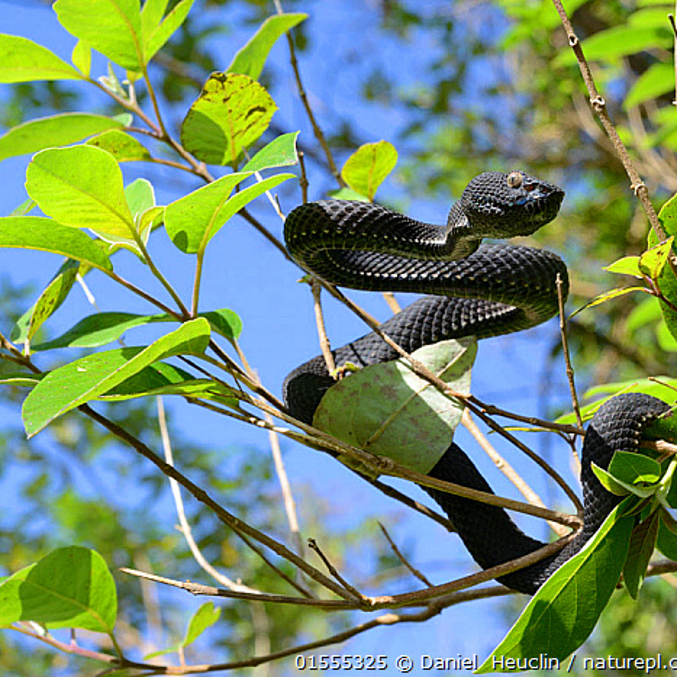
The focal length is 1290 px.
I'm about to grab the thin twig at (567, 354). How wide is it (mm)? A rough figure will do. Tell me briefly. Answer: Probably around 2 mm.
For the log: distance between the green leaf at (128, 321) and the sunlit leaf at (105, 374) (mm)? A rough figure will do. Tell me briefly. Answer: It comes to 88 mm.
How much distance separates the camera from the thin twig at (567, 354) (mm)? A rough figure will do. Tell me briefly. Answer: Estimated at 474 mm.
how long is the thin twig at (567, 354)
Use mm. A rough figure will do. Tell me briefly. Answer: 64 mm or so.
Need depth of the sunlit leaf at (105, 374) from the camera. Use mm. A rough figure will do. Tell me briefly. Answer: Its depth is about 422 mm.
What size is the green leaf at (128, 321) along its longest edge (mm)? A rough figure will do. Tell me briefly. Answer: About 81 mm.
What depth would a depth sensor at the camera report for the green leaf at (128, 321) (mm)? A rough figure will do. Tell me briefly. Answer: Close to 506 mm.
